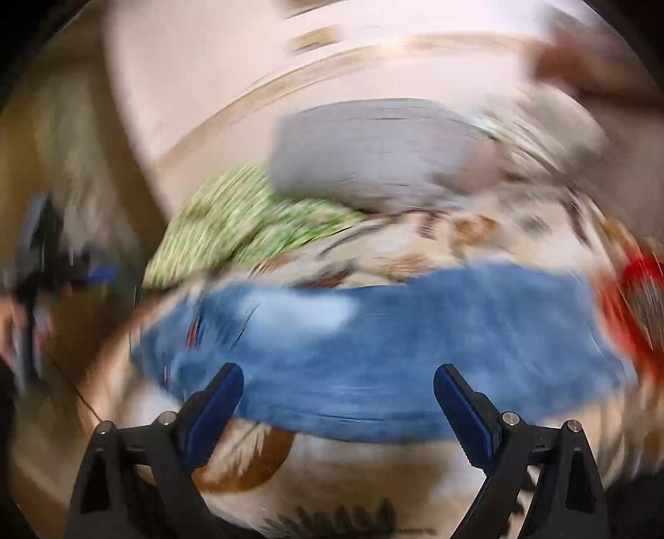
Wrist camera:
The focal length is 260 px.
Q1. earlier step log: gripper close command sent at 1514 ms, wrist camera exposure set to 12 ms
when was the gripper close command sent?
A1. The gripper close command was sent at 1514 ms.

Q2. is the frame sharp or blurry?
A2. It's blurry, with streaky motion blur, especially toward the edges.

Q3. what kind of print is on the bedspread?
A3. brown and dark leaf shapes on cream

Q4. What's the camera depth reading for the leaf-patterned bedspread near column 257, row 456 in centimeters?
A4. 20.6 cm

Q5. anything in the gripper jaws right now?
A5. no, nothing

